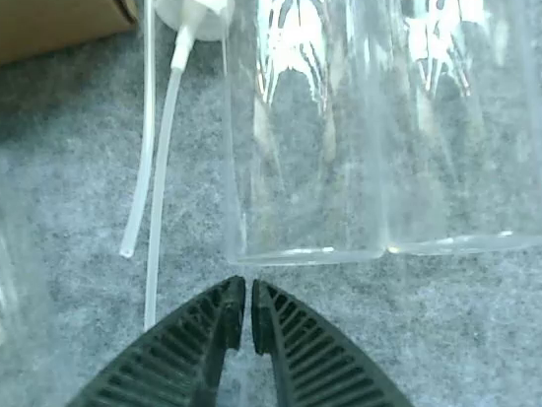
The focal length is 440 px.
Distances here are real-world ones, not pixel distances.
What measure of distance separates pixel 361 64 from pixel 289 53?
0.024m

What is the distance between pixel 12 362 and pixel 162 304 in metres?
0.048

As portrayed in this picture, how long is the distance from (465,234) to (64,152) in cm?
13.0

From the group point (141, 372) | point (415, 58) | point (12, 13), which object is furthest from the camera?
point (415, 58)

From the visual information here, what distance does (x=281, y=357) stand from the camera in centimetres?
9.5

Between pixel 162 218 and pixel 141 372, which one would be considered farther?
pixel 162 218

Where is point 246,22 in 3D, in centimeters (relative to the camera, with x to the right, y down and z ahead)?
(-0.8, -6.1, 15.0)

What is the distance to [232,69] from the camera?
0.485 ft

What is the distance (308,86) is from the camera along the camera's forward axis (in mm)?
146

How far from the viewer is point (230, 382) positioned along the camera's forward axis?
0.436ft

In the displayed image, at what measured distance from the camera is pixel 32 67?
151 millimetres

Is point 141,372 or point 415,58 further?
point 415,58

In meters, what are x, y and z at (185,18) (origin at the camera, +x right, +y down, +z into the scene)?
(-0.026, -0.057, 0.137)

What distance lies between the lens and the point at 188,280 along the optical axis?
13.8 cm

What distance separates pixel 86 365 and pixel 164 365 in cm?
5.9

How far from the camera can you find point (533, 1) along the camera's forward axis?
0.485 ft

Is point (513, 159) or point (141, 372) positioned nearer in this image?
point (141, 372)

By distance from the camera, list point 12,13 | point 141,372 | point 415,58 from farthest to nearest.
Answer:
point 415,58 > point 12,13 > point 141,372

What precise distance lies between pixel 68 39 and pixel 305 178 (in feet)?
0.293

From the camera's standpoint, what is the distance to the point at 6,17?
0.414ft

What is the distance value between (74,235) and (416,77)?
0.396 feet

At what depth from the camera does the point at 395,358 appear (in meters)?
0.132

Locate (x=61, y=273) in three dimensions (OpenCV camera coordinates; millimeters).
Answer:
(-65, 22, 140)
